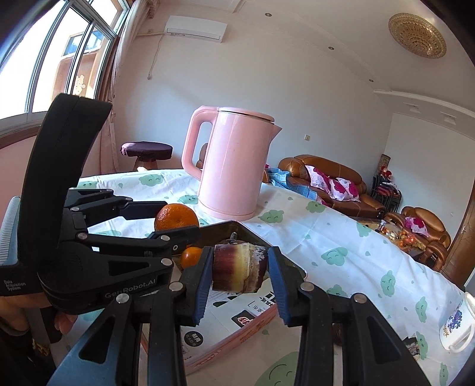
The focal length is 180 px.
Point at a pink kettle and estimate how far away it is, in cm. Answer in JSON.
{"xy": [230, 177], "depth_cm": 36.0}
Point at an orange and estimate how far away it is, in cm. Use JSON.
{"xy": [172, 216], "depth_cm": 16.6}
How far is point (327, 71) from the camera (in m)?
2.245
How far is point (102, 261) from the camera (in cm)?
7.4
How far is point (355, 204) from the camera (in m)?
2.416
